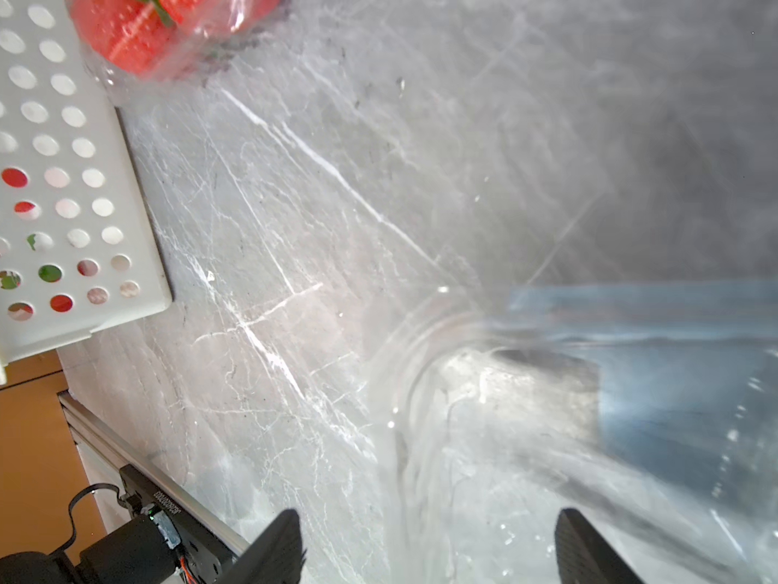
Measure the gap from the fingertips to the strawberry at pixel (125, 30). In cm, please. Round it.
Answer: Around 18 cm to the strawberry at pixel (125, 30).
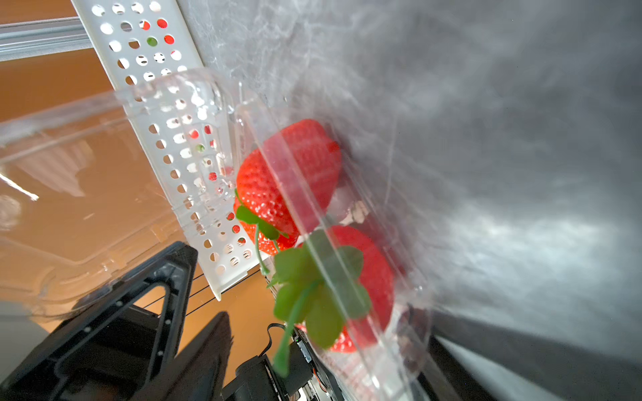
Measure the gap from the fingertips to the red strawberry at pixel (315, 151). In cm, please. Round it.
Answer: Around 7 cm to the red strawberry at pixel (315, 151).
